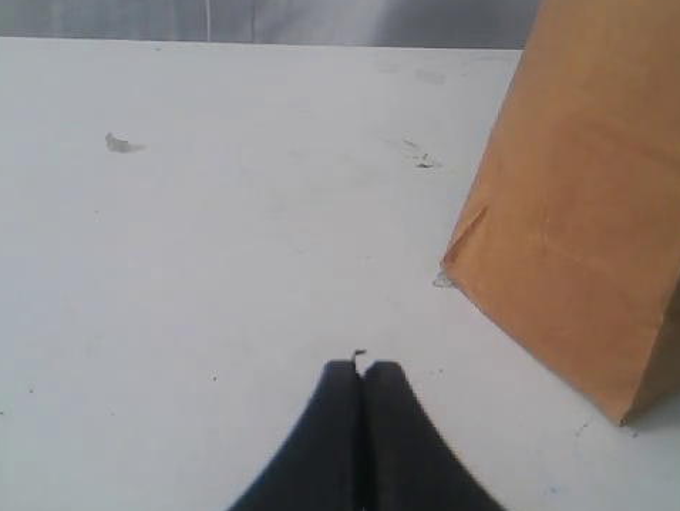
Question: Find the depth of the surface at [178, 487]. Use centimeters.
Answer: 29.5 centimeters

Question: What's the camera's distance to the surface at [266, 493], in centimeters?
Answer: 7.8 centimeters

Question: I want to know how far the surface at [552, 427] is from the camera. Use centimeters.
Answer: 33.9 centimeters

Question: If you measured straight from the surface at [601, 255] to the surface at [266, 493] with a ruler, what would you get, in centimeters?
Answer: 26.8 centimeters

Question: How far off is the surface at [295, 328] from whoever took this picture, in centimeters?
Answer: 37.8 centimeters

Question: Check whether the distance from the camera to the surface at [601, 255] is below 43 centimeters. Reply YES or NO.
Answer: YES

